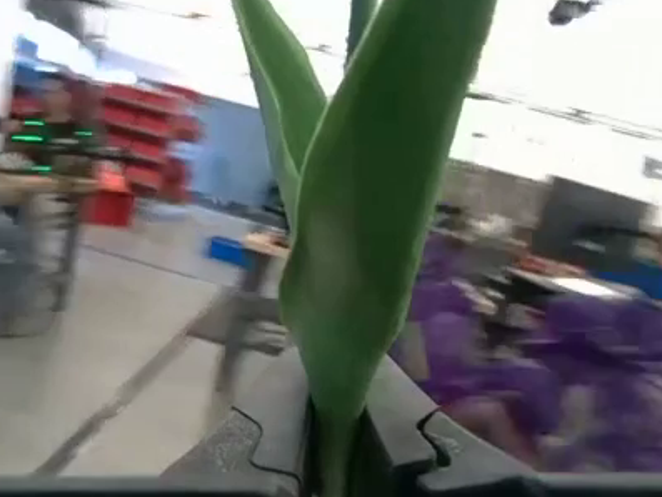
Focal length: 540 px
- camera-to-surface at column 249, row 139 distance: 539 centimeters
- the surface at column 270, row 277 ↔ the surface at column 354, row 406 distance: 290 centimeters
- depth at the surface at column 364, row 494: 7 centimeters
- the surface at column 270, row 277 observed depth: 295 centimeters
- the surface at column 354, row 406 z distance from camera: 8 centimeters
